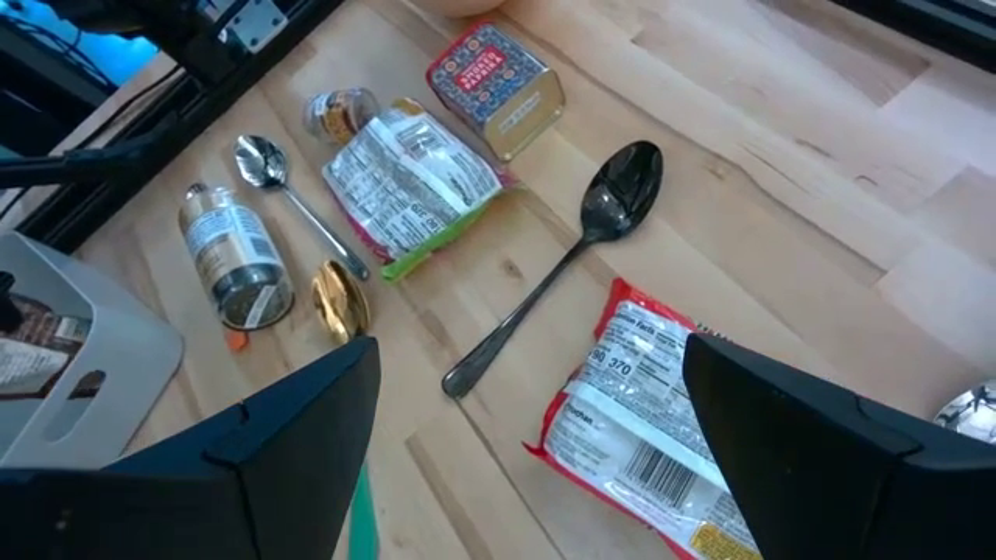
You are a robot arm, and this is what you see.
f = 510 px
how far left-right is the red-and-white food packet at column 620, row 437 relative to the hand

2.1 in right

Give the lateral move that would center the gripper on the black spoon.

2.7 in right

Estimate how far from the lens the red-and-white food packet at column 620, row 437 is.

Around 10.0 in

Please estimate how far the black spoon lies ahead of the gripper tips along its pointing axis.

Around 8.4 in

I'd like to know the vertical offset, gripper frame, from my fingers' line to the red-and-white food packet at column 620, row 437.

4.3 in down

